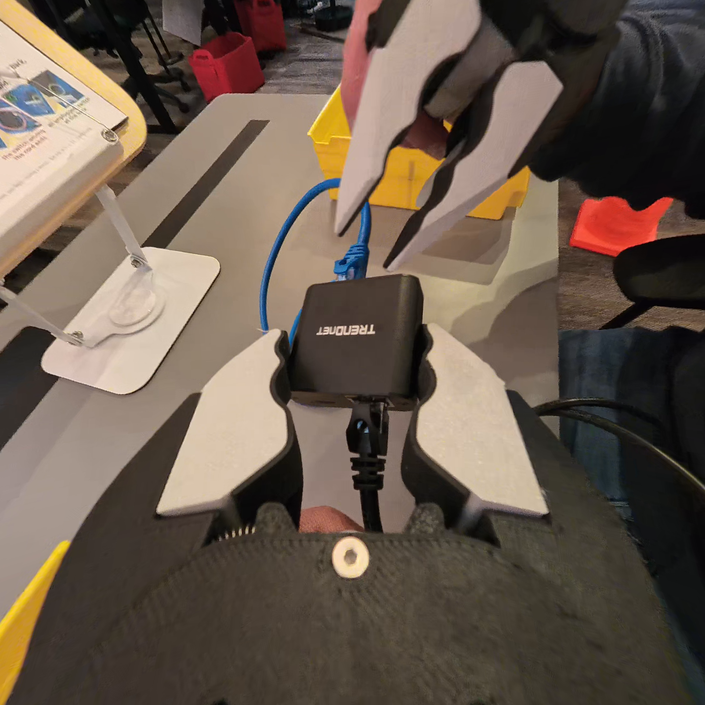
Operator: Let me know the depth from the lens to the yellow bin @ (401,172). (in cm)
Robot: 40.3
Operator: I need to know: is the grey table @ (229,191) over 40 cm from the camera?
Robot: yes
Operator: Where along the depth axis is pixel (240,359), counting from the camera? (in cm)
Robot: 10.3
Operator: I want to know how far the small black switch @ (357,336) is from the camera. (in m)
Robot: 0.114
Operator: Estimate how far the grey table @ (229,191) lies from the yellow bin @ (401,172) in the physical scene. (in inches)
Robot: 12.6
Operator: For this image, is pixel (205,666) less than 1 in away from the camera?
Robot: no
